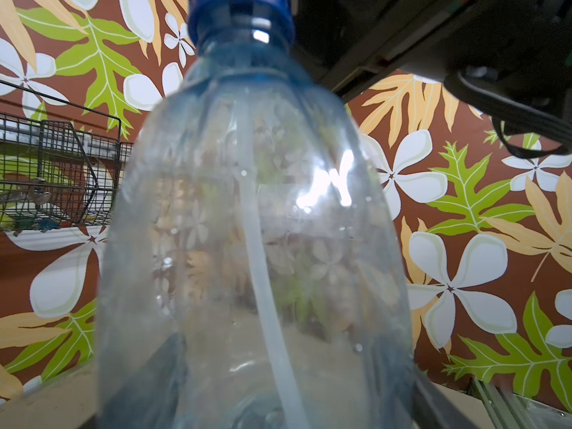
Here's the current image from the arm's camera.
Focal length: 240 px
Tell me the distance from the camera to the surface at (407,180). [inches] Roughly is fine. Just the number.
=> 23
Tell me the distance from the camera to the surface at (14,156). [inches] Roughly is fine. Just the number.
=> 13
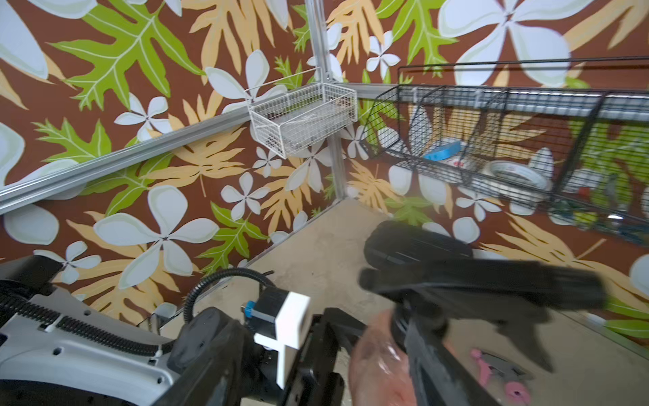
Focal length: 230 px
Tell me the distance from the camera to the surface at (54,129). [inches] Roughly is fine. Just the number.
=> 16
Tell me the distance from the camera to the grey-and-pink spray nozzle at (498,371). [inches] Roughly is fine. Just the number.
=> 16
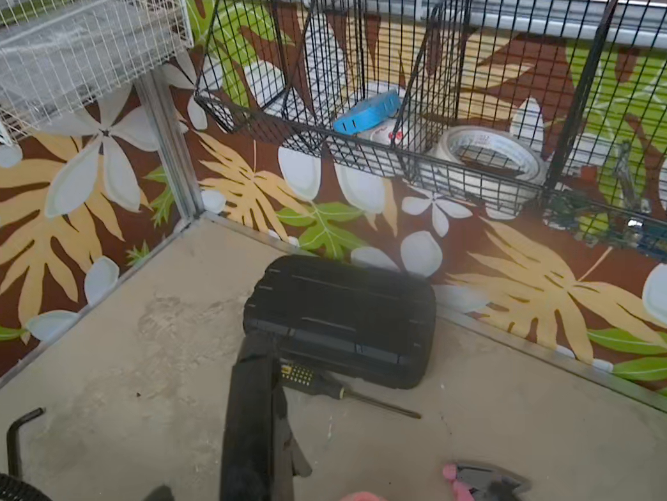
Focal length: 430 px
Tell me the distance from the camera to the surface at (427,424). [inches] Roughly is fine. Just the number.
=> 20
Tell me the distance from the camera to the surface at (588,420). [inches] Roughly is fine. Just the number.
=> 20
